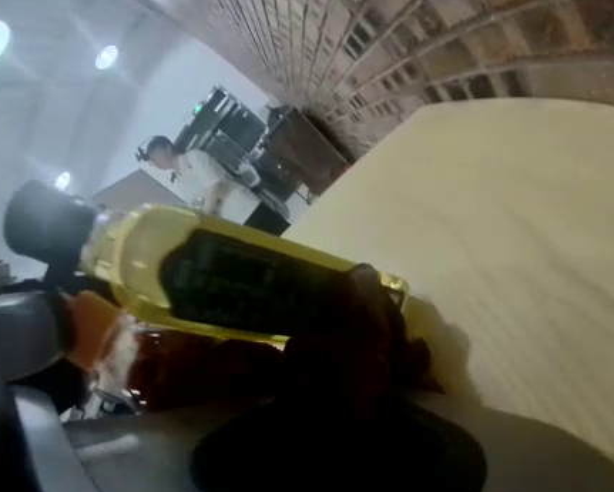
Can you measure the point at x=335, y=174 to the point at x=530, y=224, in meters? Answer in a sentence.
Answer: The vector from the point at x=335, y=174 to the point at x=530, y=224 has a length of 1.857 m.
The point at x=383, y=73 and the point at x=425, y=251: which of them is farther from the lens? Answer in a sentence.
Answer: Between the point at x=383, y=73 and the point at x=425, y=251, the greater distance from the camera belongs to the point at x=383, y=73.
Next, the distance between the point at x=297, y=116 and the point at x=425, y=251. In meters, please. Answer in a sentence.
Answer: The estimated distance from the point at x=425, y=251 to the point at x=297, y=116 is 1.845 m.
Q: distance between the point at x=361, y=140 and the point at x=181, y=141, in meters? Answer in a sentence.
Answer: A string stretched from the point at x=361, y=140 to the point at x=181, y=141 would measure 5.115 m.
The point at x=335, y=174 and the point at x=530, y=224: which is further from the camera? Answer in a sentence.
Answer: Out of the point at x=335, y=174 and the point at x=530, y=224, the one further from the camera is the point at x=335, y=174.
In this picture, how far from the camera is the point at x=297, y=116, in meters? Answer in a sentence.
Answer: The point at x=297, y=116 has a depth from the camera of 1.652 m.
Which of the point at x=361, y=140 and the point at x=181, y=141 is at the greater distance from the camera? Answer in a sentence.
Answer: As for the point at x=361, y=140 and the point at x=181, y=141, the farther away is the point at x=181, y=141.
